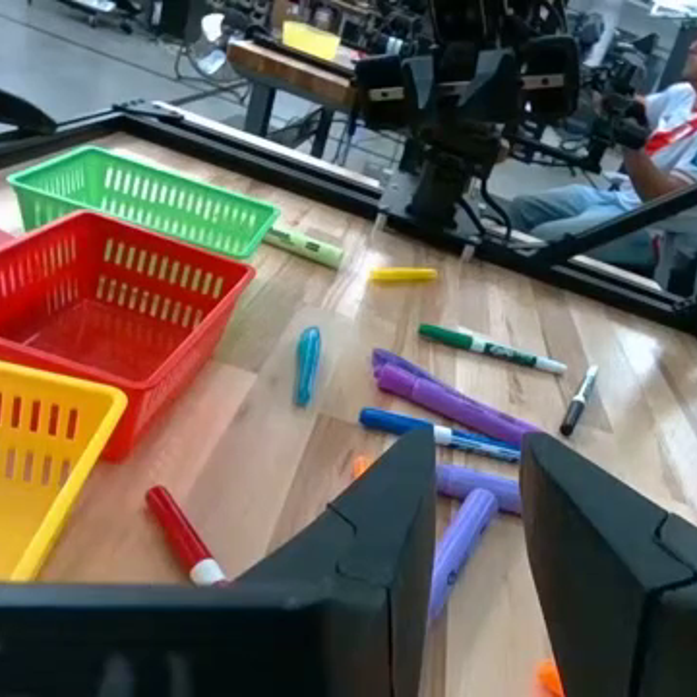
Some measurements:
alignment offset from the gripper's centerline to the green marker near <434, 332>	Left: 0.009 m and down: 0.107 m
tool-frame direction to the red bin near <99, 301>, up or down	Down
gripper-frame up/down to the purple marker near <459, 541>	Down: 0.141 m
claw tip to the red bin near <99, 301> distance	0.367 m
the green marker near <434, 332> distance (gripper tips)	0.418 m
